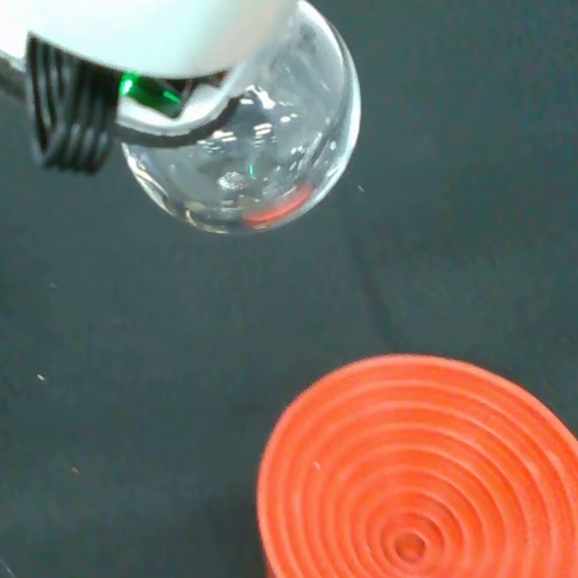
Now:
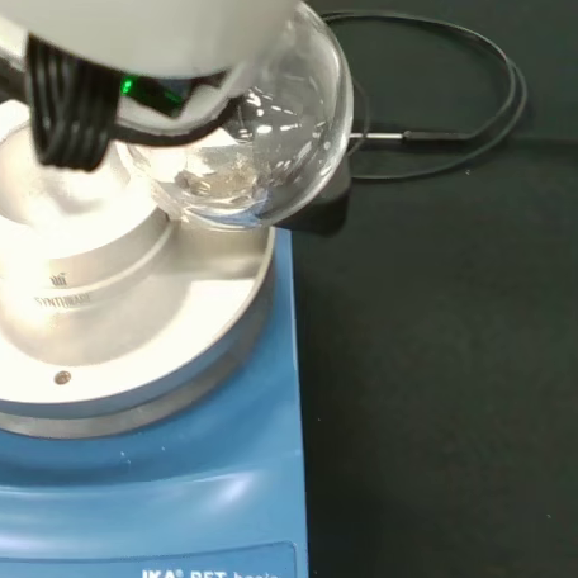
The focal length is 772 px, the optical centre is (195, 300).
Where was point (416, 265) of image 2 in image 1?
out of view
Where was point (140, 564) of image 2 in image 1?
out of view
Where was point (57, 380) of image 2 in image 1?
out of view
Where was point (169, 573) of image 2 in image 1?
out of view
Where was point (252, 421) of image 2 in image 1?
out of view
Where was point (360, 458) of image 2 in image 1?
out of view
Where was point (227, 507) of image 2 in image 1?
out of view
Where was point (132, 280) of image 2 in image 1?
out of view
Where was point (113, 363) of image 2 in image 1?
out of view
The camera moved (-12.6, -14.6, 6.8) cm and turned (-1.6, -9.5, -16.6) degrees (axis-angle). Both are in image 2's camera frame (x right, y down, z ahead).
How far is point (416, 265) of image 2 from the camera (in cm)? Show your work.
Same point in image 1: out of view, so can't triangulate
Estimated depth ≈ 37.0 cm
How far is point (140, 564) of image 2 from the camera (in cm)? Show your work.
Same point in image 1: out of view, so can't triangulate
Estimated depth ≈ 23.9 cm
